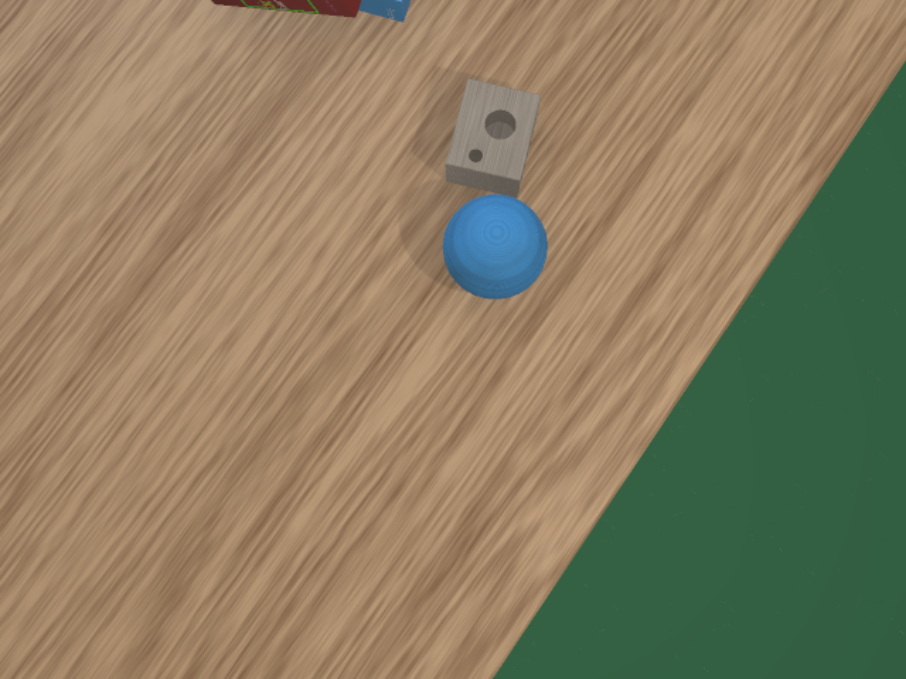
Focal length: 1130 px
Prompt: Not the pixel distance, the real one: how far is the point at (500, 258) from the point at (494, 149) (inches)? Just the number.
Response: 3.4

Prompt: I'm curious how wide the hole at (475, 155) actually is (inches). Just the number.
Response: 0.4

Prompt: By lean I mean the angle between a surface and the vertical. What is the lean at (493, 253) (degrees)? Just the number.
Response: 67

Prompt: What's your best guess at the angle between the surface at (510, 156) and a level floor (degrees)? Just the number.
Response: 0

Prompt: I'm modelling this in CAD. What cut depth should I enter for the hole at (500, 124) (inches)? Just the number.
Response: 0.8

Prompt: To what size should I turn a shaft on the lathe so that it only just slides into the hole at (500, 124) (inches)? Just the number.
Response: 0.8

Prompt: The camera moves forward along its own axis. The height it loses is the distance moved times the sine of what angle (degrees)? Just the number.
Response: 79

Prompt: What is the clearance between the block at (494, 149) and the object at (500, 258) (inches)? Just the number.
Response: 0.5

